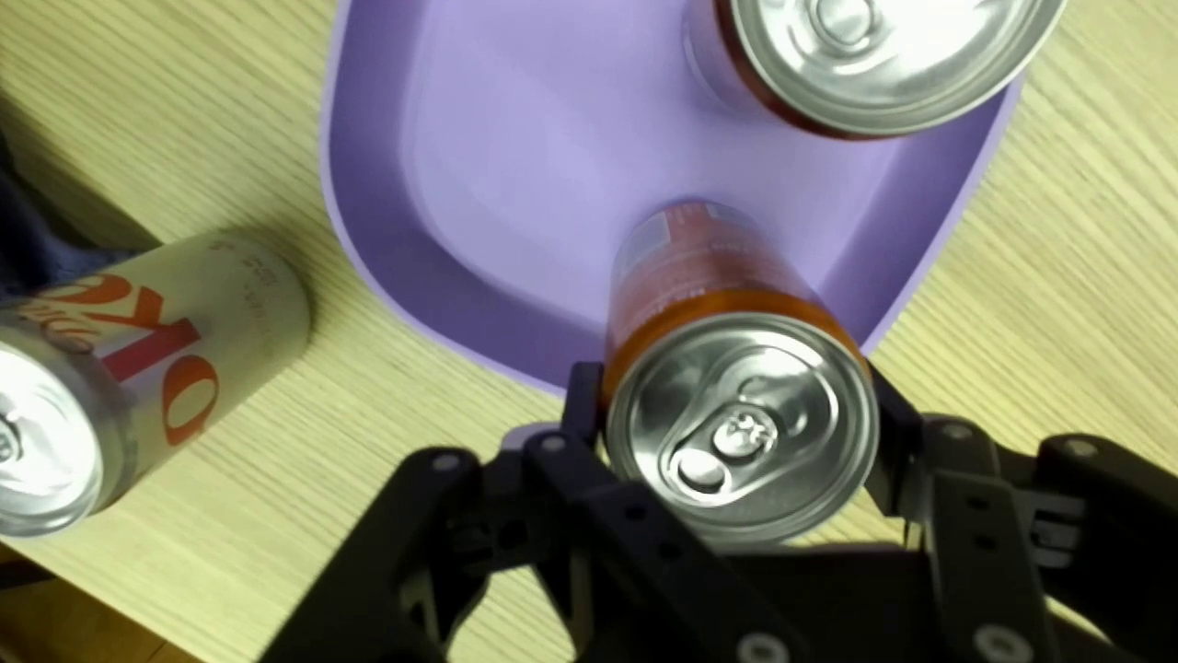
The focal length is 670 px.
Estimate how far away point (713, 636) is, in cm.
7.2
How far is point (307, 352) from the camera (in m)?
0.25
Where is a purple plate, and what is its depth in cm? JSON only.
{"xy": [515, 166], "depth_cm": 22.1}
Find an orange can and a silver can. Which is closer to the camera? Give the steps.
Orange can: at (736, 367), depth ≈ 12.8 cm
Silver can: at (229, 314), depth ≈ 19.8 cm
Comparison: 12.8 < 19.8
Answer: orange can
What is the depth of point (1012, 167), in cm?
21.4
